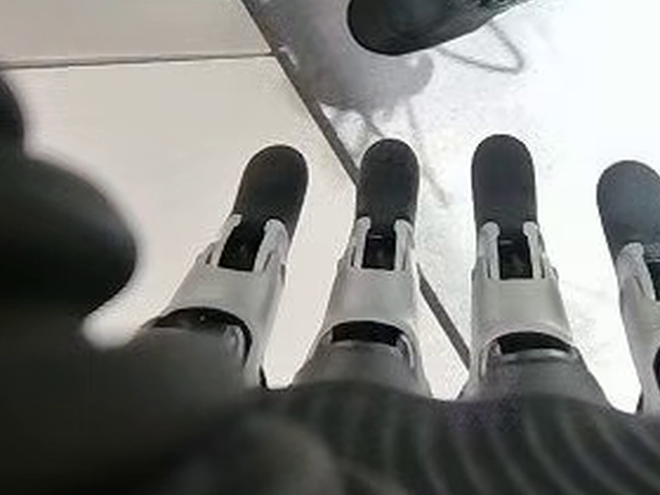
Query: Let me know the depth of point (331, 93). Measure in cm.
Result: 51.6 cm.
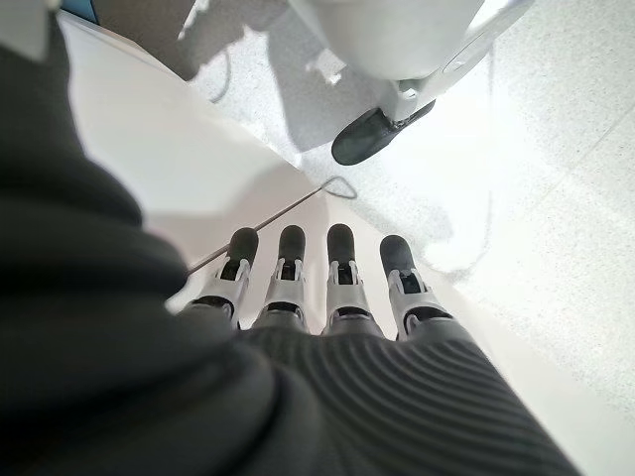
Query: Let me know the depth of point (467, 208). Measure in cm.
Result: 49.0 cm.
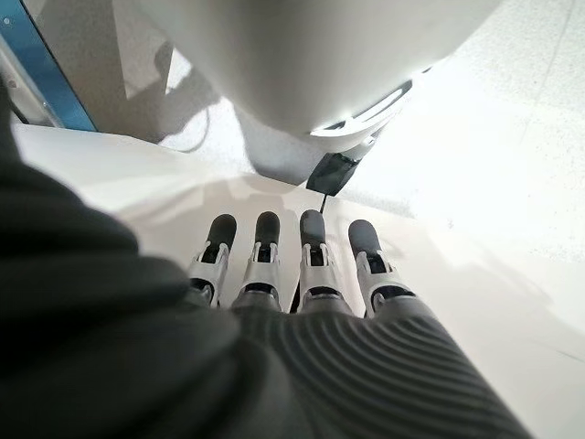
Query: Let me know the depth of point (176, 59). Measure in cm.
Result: 54.0 cm.
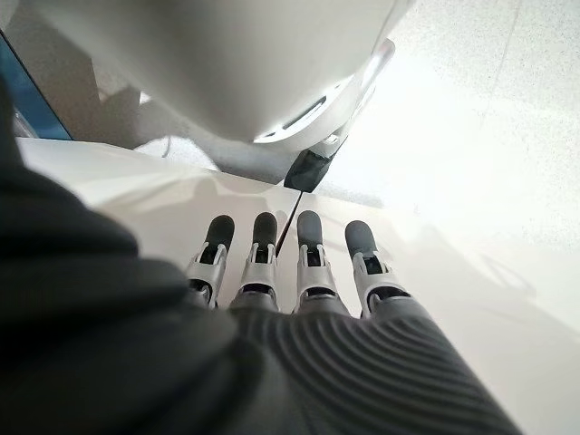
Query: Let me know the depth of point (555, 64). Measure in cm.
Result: 44.5 cm.
